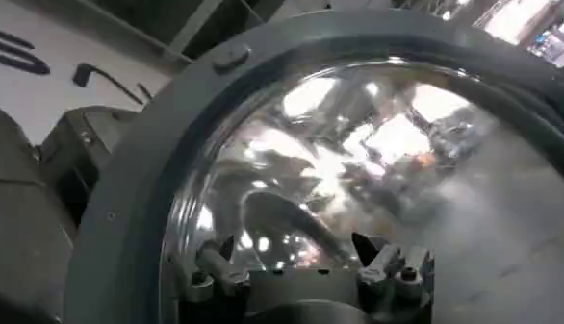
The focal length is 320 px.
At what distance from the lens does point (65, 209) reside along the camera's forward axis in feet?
1.237

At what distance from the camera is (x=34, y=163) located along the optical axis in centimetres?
38.8

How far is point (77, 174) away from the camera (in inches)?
18.64

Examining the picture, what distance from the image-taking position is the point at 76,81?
2.024m

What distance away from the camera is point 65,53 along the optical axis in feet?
7.172

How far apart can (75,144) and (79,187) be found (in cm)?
7.3

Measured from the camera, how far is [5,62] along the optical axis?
1.674 metres

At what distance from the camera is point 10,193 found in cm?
33.4

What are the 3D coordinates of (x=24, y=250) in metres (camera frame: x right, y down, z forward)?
(-0.244, 0.084, 0.297)

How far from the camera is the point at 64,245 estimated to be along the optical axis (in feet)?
1.094

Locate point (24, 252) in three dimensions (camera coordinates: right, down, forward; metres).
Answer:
(-0.243, 0.085, 0.295)

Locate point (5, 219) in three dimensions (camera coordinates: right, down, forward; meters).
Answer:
(-0.273, 0.057, 0.310)

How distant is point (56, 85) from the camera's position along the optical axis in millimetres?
1850
